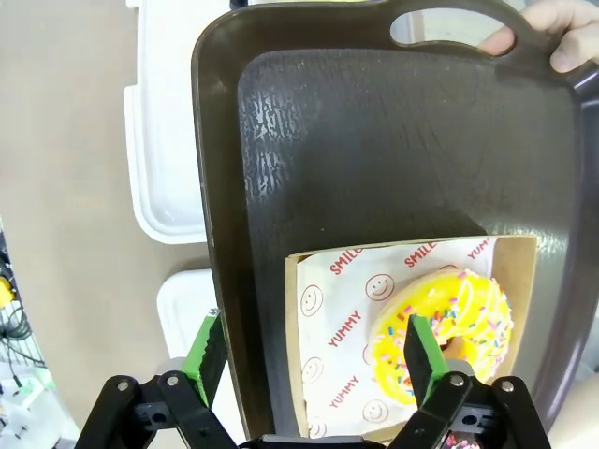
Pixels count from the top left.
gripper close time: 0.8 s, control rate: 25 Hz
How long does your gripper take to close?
0.8 s

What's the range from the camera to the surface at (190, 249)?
The surface at (190, 249) lies at roughly 38.9 centimetres from the camera.

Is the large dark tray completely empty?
No, there is an open cardboard box with a donut in it on the tray.

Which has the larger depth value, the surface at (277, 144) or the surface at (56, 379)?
Between the surface at (277, 144) and the surface at (56, 379), the one lying at greater depth is the surface at (56, 379).

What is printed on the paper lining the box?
It has red smiley faces and the words 'SMILE' and 'YUMMY' printed on it.

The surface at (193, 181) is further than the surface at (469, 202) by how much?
Along the viewing axis, the surface at (193, 181) lies beyond the surface at (469, 202) by 16.3 centimetres.

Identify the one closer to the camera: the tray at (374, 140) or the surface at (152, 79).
The tray at (374, 140) and the surface at (152, 79) differ in depth, and the closer of them is the tray at (374, 140).

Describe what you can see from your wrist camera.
A hand holds a large dark brown tray by its handle, and on the tray is an open cardboard box lined with printed paper, holding a yellow-frosted donut with sprinkles. My black gripper with green pads reaches in from the bottom of the view. White plastic items lie on a beige surface to the left, with some cables at the far left edge.

